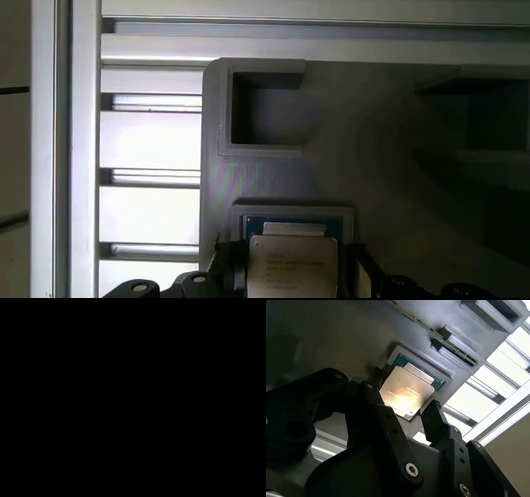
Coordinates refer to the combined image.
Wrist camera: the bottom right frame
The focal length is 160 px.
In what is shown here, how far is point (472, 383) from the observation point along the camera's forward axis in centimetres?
16.3

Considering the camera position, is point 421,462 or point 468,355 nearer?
point 421,462

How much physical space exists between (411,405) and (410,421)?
25 mm

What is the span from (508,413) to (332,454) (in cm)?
22.5

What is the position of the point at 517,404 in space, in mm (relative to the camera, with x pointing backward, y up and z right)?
(-178, -6, 131)

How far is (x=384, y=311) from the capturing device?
123 millimetres

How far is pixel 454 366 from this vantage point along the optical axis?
0.145m

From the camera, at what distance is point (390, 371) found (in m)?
0.135

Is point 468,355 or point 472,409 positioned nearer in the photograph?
point 468,355

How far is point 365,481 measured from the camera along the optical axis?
60 millimetres

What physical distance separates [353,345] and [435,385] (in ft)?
0.256

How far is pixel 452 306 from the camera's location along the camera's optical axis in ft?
0.394

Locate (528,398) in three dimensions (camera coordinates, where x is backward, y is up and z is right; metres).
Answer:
(-0.174, 0.000, 0.142)

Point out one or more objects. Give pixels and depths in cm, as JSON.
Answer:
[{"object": "chip", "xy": [407, 391], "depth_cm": 14.5}]

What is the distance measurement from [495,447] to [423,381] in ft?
0.850

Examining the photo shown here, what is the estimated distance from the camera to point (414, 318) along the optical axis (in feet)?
0.404

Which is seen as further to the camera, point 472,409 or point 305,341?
point 472,409

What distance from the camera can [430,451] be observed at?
0.089m
